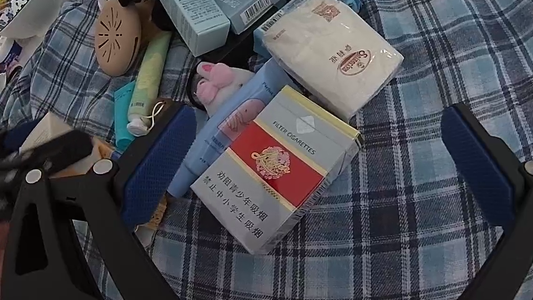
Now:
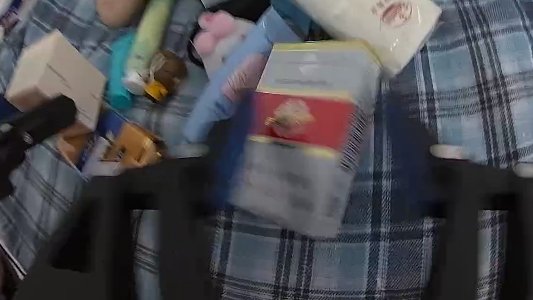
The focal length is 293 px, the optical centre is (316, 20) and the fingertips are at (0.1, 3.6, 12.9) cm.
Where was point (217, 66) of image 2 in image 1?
[216, 109]
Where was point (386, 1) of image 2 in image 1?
[346, 50]
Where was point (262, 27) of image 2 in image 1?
[261, 75]
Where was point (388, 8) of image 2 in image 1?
[347, 57]
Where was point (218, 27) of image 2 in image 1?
[217, 77]
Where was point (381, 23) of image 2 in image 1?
[338, 72]
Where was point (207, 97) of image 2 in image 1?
[205, 137]
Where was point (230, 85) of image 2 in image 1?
[227, 124]
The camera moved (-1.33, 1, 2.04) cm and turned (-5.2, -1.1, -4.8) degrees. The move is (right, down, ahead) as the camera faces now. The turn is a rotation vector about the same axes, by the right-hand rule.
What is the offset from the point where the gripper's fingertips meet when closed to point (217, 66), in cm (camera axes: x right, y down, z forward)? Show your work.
Same point in image 1: (216, 109)
Lens distortion: small
Corrected for the turn = (216, 109) rotated by (5.2, 1.1, 4.8) degrees = (219, 72)
Shift in y = 72 - 66 = 6 px, too small to triangulate
Depth: about 16.4 cm
Right of the camera: about -5.8 cm
Down from the camera: about 2.7 cm
Offset = (right, down, depth) - fingertips = (-5.8, 2.7, 16.4) - (0.1, 3.6, 12.9) = (-5.9, -0.9, 3.5) cm
Between the fingers? no
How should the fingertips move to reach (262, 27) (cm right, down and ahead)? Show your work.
Same point in image 1: (261, 75)
Lens distortion: too large to triangulate
Depth: about 16.9 cm
Right of the camera = (x - centre x) * depth / focal length = (262 - 316) * 16.9 / 293 = -3.1 cm
Down from the camera = (y - centre y) * depth / focal length = (27 - 20) * 16.9 / 293 = 0.4 cm
Offset = (right, down, depth) - fingertips = (-3.1, 0.4, 16.9) - (0.1, 3.6, 12.9) = (-3.2, -3.2, 4.0) cm
Between the fingers? no
